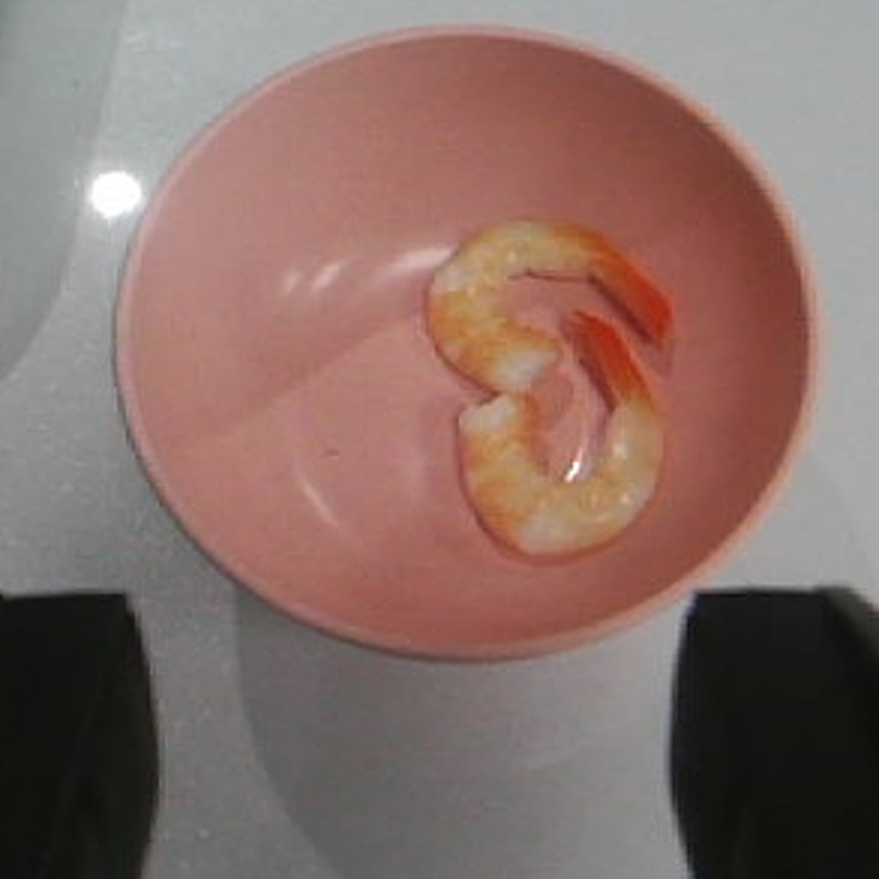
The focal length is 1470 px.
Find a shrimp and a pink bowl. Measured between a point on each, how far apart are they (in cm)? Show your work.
Shrimp: pixel (544, 517), depth ≈ 31.2 cm
Pink bowl: pixel (289, 397), depth ≈ 32.9 cm
Offset in the image plane ≈ 6.0 cm
Depth offset = 32.9 - 31.2 = 1.7 cm
Straight-line distance = sqrt(offset in the image plane^2 + depth offset^2) = sqrt(6.0^2 + 1.7^2) = 6.2 cm
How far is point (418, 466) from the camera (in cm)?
32.6
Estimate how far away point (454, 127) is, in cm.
32.7
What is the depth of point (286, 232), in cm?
32.8
